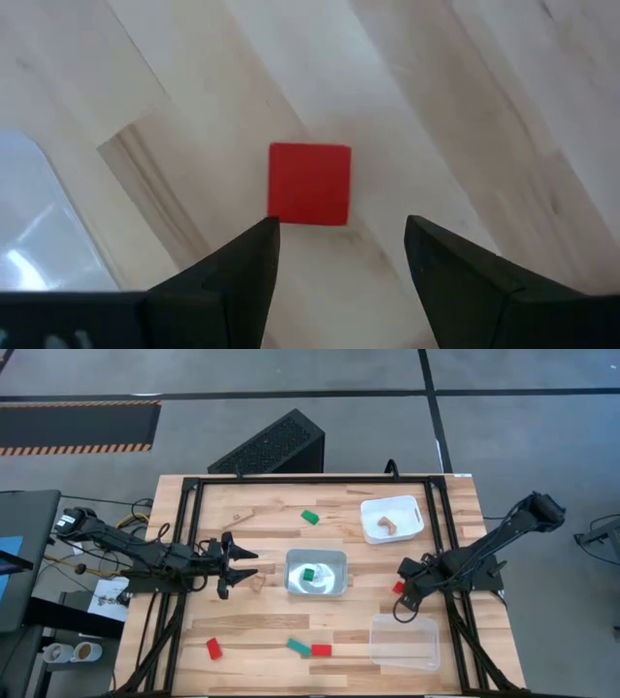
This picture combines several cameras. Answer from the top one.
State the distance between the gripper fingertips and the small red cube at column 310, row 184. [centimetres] 2.0 cm
